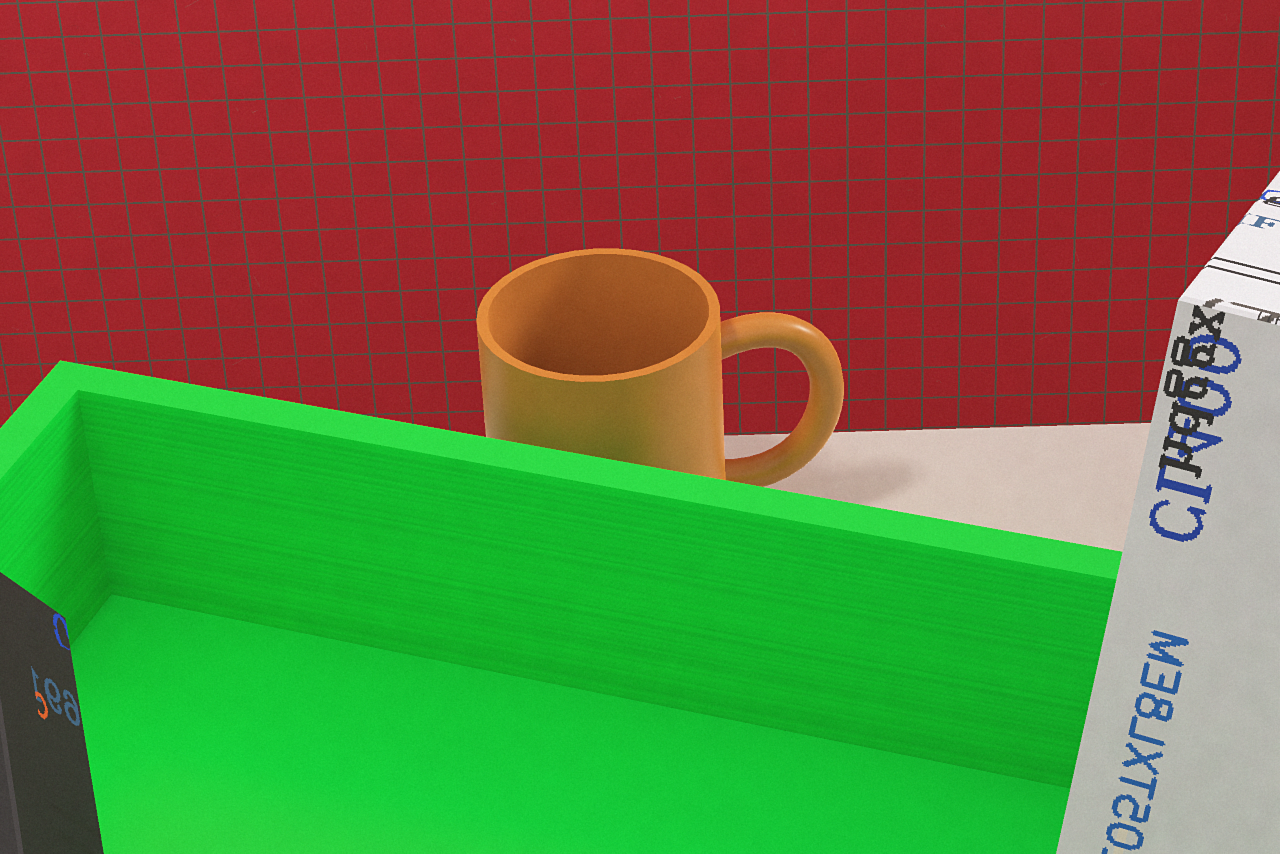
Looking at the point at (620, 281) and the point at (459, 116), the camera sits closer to the point at (620, 281).
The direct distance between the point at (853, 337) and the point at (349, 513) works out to 40.1 cm.
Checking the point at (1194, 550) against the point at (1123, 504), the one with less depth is the point at (1194, 550).
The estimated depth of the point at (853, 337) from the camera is 129.3 cm.
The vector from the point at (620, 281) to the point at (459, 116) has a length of 27.9 cm.
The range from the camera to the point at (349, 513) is 93.0 cm.
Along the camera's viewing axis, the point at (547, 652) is 93.4 cm out.
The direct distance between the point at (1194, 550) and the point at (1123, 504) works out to 40.3 cm.
